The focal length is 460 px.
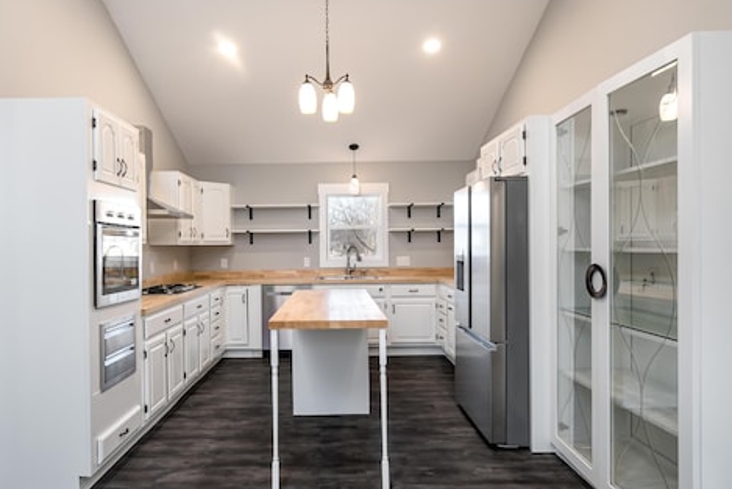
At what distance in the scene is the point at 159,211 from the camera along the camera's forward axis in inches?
161

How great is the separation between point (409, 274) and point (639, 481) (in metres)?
3.77

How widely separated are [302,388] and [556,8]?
368 centimetres

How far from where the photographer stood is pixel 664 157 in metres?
2.07

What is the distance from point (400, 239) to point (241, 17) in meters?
3.15

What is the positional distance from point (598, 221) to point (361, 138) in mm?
3585

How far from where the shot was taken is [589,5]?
3.48 meters

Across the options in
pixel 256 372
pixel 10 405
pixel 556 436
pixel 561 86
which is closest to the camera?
pixel 10 405

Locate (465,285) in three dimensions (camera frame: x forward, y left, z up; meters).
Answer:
(3.47, -0.72, -0.30)

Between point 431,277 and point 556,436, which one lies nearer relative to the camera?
point 556,436

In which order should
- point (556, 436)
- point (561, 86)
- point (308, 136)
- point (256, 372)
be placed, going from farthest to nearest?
point (308, 136) > point (256, 372) > point (561, 86) > point (556, 436)

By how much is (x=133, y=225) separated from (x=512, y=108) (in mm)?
3777

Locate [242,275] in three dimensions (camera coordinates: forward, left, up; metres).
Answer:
(5.75, 1.58, -0.40)

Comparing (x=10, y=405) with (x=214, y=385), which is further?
(x=214, y=385)

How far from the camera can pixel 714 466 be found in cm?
180

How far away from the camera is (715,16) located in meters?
2.40

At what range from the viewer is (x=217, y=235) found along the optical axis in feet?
17.6

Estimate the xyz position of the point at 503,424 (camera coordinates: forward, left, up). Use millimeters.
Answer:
(2937, -843, -1118)

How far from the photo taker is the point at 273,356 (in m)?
2.41

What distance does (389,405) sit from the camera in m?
3.69

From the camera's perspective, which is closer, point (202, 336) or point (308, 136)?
point (202, 336)

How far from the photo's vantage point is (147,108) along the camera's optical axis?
180 inches

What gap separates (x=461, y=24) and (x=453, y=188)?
2186 mm
